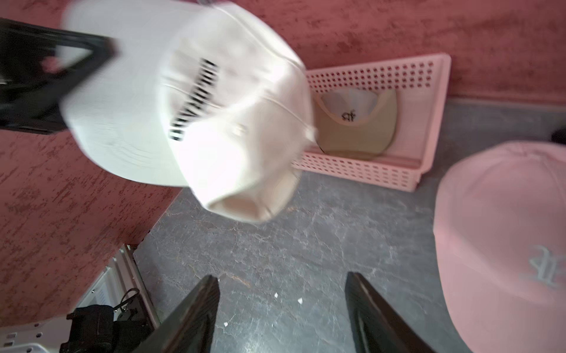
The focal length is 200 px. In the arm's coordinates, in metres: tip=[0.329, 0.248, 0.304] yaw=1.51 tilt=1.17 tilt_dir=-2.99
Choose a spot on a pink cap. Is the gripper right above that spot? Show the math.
Pink cap: at (502, 232)
Where the gripper would land: (361, 322)
Gap right in the image ≈ 0.178 m
Gap up in the image ≈ 0.071 m
Image right, in the arm's axes = (cos(yaw), sin(yaw)) = (cos(1.51), sin(1.51)) = (0.061, 0.998)
Image up, in the arm's axes = (-sin(yaw), cos(yaw)) = (-0.998, 0.061)
Move = gap right * image right + gap up * image up = 0.178 * (0.061, 0.998) + 0.071 * (-0.998, 0.061) = (-0.060, 0.182) m
Goal = tip + move = (0.329, 0.248) + (-0.060, 0.182) = (0.269, 0.430) m
Distance to move = sqrt((-0.060)^2 + 0.182^2) = 0.192 m
Lined up (within 0.02 m)? 0.192 >= 0.02, so no
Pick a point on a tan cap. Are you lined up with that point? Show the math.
Tan cap: at (358, 128)
Where the gripper would land: (361, 322)
Gap right in the image ≈ 0.074 m
Gap up in the image ≈ 0.325 m
Image right, in the arm's axes = (cos(yaw), sin(yaw)) = (cos(1.51), sin(1.51)) = (0.061, 0.998)
Image up, in the arm's axes = (-sin(yaw), cos(yaw)) = (-0.998, 0.061)
Move = gap right * image right + gap up * image up = 0.074 * (0.061, 0.998) + 0.325 * (-0.998, 0.061) = (-0.320, 0.094) m
Goal = tip + move = (0.329, 0.248) + (-0.320, 0.094) = (0.009, 0.342) m
Distance to move = sqrt((-0.320)^2 + 0.094^2) = 0.334 m
Lined up (within 0.02 m)? 0.334 >= 0.02, so no
